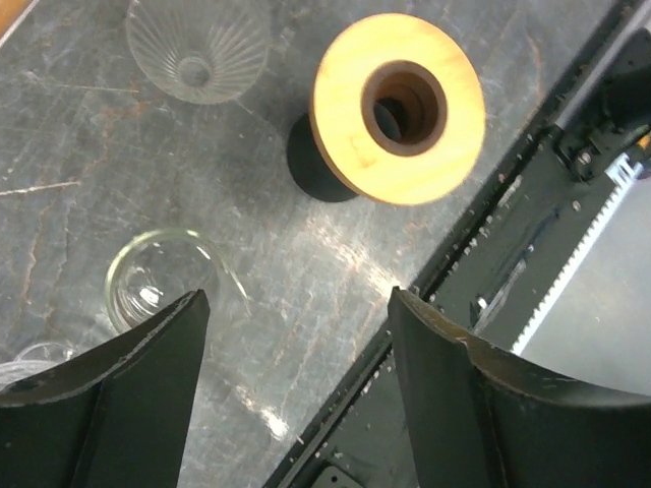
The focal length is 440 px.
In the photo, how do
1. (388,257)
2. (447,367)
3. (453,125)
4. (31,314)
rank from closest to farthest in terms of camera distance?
(447,367)
(453,125)
(31,314)
(388,257)

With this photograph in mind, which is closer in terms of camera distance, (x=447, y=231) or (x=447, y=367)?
(x=447, y=367)

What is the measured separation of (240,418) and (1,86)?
33.5 cm

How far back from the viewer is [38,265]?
33.4 cm

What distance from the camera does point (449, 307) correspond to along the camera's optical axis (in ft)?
1.515

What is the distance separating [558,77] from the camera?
1.670 ft

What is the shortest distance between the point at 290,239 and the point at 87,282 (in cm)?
17.5

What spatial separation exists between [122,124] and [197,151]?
6.4cm

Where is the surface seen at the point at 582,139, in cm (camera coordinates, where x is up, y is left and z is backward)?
(11.8, -28.9, -50.9)

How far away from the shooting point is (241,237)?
389 mm

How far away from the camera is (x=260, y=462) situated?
398 mm

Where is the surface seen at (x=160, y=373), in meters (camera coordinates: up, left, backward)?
(-0.029, 0.037, -0.096)

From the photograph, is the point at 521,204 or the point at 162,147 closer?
the point at 162,147

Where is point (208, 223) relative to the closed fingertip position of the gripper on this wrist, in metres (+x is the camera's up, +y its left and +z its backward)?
(0.037, 0.093, -0.230)

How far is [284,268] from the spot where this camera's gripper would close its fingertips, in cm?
25.6

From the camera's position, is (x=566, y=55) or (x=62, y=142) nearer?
(x=62, y=142)

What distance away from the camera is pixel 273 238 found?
0.399 m

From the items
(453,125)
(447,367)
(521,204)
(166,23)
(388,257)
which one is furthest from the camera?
(521,204)

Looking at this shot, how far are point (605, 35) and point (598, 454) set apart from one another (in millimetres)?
628

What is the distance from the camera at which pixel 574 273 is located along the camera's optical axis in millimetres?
516

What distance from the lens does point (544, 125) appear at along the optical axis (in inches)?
19.83

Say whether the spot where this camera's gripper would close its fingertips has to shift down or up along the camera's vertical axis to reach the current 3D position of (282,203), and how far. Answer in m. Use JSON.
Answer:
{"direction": "up", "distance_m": 0.056}

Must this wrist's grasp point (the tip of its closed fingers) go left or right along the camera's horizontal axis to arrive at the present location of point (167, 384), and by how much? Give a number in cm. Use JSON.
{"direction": "left", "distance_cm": 2.7}

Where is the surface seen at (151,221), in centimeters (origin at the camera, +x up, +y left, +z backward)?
(1.9, 14.8, -36.3)

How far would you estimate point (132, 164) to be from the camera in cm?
35.7

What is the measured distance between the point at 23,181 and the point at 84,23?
0.448ft

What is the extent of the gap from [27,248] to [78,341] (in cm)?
8.4
